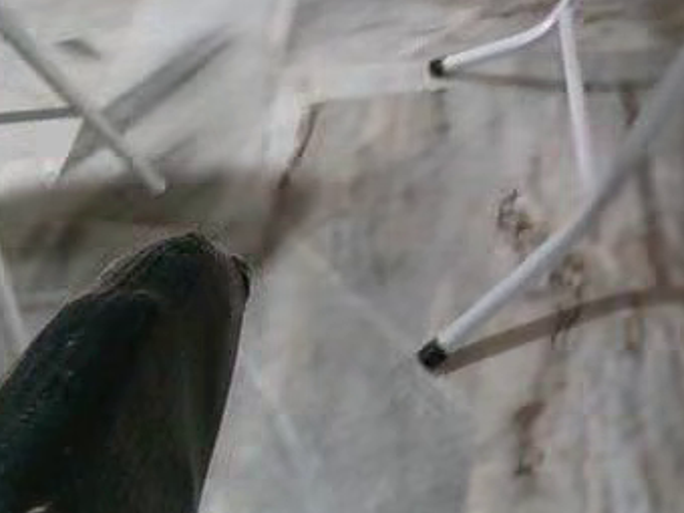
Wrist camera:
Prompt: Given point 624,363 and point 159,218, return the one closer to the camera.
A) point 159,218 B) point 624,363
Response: B)

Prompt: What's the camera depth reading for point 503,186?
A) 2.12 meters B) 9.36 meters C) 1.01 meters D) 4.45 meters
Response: C)

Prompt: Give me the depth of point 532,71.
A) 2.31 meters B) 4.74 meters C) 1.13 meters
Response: C)

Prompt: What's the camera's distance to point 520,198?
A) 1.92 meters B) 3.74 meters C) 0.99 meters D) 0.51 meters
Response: C)

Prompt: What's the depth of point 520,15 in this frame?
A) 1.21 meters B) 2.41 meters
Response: A)

